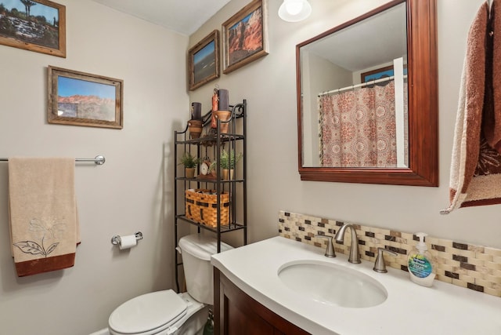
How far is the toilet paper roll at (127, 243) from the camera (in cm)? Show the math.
Opposite edges: (119, 242), (137, 242)
True span ≈ 12.8 cm
Apparent span = 137 - 119 = 18 px
Focal length ≈ 240 px
Distance = focal length * true span / apparent span = 240 * 12.8 / 18 = 170.7 cm
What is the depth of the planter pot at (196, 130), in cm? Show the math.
Opposite edges: (194, 120), (194, 138)
True span ≈ 13.8 cm
Apparent span = 138 - 120 = 18 px
Distance = focal length * true span / apparent span = 240 * 13.8 / 18 = 184.0 cm
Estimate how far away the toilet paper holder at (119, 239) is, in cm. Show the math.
Opposite edges: (111, 242), (143, 237)
True span ≈ 22.9 cm
Apparent span = sqrt((143 - 111)^2 + (242 - 237)^2) = 32 px
Distance = focal length * true span / apparent span = 240 * 22.9 / 32 = 171.8 cm
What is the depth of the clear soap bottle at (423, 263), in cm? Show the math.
Opposite edges: (421, 232), (421, 286)
True span ≈ 17.1 cm
Apparent span = 286 - 232 = 54 px
Distance = focal length * true span / apparent span = 240 * 17.1 / 54 = 76.0 cm
